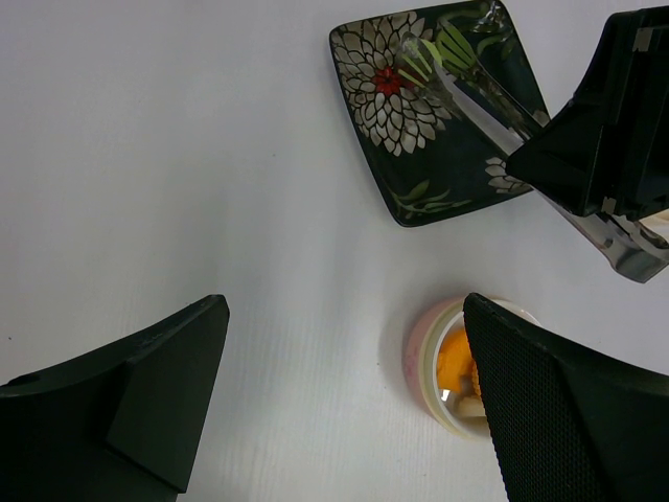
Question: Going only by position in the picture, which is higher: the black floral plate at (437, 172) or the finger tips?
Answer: the black floral plate at (437, 172)

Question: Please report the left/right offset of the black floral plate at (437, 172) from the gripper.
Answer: 8.7 cm right

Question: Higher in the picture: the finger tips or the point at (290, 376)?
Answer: the finger tips

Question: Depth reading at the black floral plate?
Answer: about 37.5 cm

